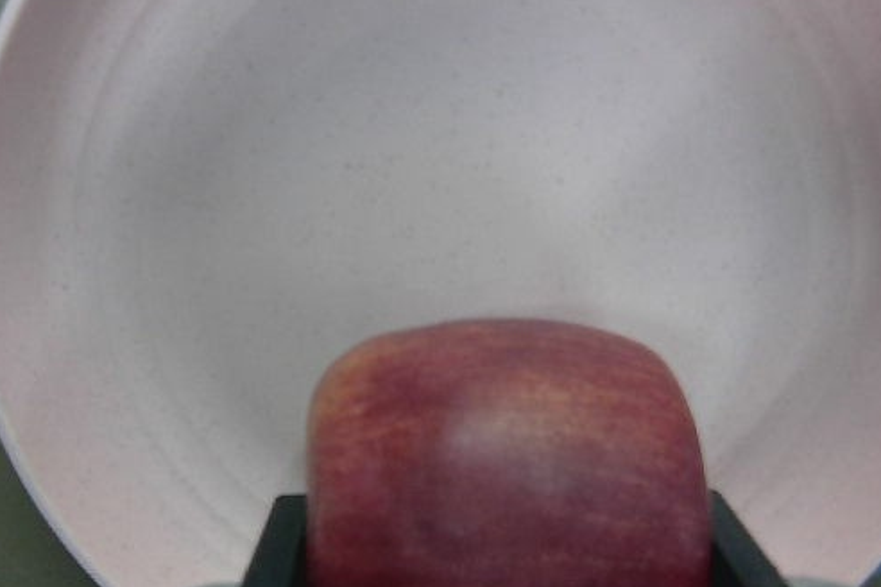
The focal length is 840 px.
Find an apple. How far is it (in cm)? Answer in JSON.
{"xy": [511, 535], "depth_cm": 11.9}
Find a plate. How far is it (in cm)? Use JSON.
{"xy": [274, 136], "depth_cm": 17.3}
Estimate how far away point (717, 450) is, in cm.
18.7
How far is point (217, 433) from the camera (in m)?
0.19
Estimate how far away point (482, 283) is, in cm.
18.1
